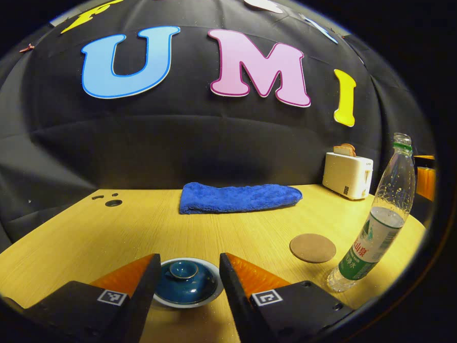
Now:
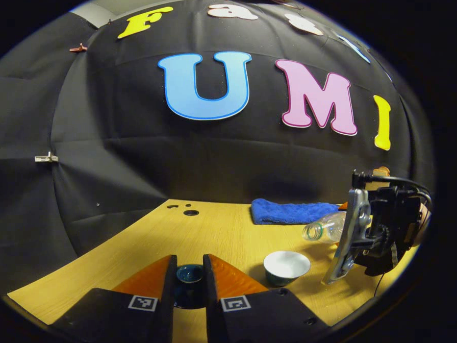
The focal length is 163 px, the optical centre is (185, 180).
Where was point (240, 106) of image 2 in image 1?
[159, 78]
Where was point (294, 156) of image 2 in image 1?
[228, 131]
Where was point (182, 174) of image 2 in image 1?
[103, 161]
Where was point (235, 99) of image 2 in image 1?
[154, 71]
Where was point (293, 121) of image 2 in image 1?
[225, 90]
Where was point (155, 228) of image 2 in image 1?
[73, 223]
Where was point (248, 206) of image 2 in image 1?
[179, 192]
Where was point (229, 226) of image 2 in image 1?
[149, 217]
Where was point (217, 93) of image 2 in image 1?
[134, 68]
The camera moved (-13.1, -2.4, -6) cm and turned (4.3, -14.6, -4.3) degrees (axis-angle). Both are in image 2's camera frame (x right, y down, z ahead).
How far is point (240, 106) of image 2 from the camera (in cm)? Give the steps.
Match in image 1: (159, 78)
Lens distortion: too large to triangulate
Depth by eye ~ 46.4 cm
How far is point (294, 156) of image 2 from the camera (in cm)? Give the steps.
Match in image 1: (228, 131)
Lens distortion: too large to triangulate
Depth by eye ~ 47.6 cm
